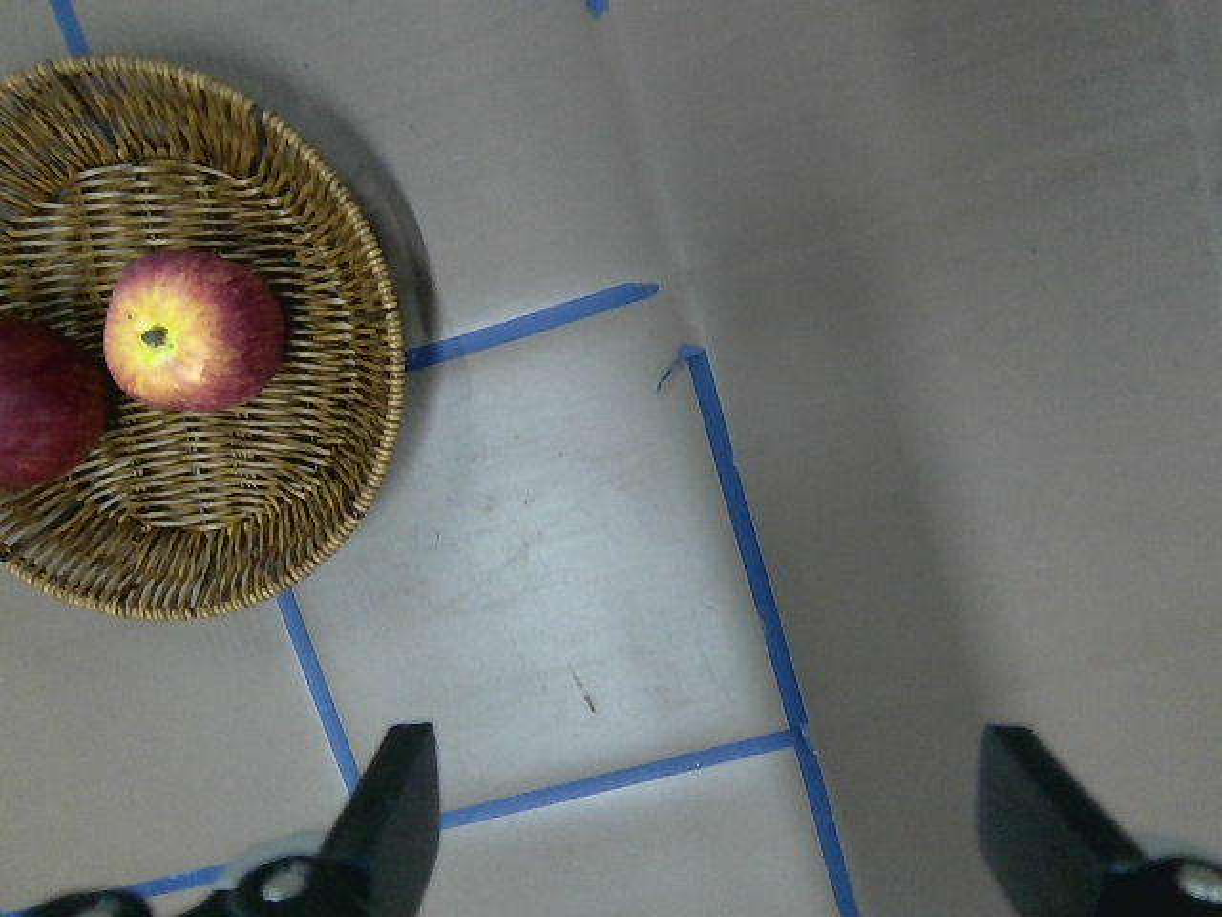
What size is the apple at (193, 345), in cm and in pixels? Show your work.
Real span ≈ 6.7 cm
Endpoints: (191, 409), (198, 250)
Span in pixels = √((198 − 191)² + (409 − 250)²) = 159 px
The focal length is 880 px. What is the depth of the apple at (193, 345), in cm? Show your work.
Depth = focal length × real span / span in pixels = 880 × 6.7 / 159 = 37.1 cm
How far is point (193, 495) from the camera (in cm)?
44.3
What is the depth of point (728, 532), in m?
0.435
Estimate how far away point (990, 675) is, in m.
0.440
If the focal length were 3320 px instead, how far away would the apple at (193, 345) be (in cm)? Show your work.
Depth = focal length × real span / span in pixels = 3320 × 6.7 / 159 = 139.9 cm
